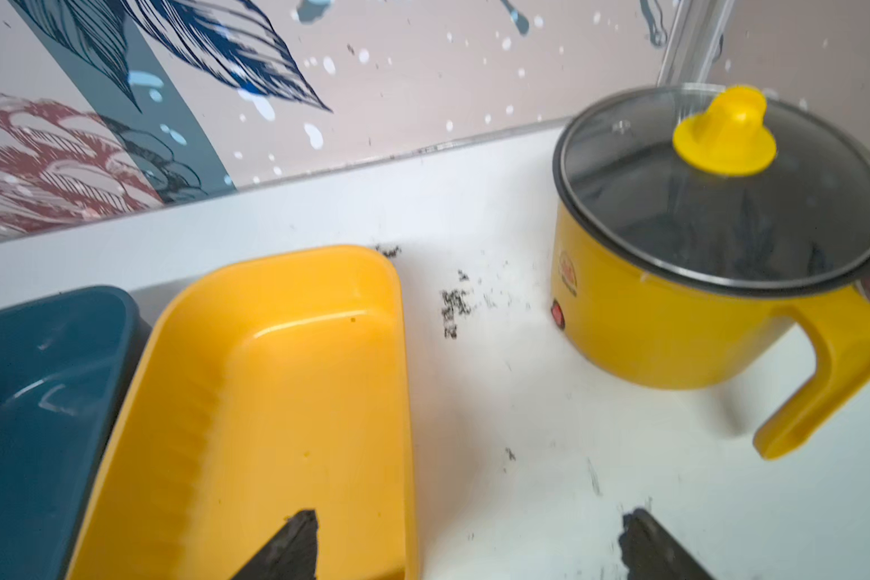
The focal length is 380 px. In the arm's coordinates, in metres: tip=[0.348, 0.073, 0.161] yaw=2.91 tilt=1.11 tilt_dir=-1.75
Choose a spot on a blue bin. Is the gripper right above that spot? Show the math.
Blue bin: at (33, 367)
Spot straight below the gripper: (498, 578)
Gap right in the image ≈ -0.356 m
Gap up in the image ≈ 0.124 m
Image right, in the arm's axes = (cos(yaw), sin(yaw)) = (cos(2.91), sin(2.91)) = (-0.973, 0.230)
Image up, in the arm's axes = (-sin(yaw), cos(yaw)) = (-0.230, -0.973)
Move = gap right × image right + gap up × image up = -0.356 × (-0.973, 0.230) + 0.124 × (-0.230, -0.973) = (0.318, -0.203) m
Goal = tip + move = (0.348, 0.073) + (0.318, -0.203) = (0.666, -0.130) m
Distance to move = √(0.318² + (-0.203)²) = 0.377 m
Lined up (within 0.02 m)? 0.377 ≥ 0.02, so no
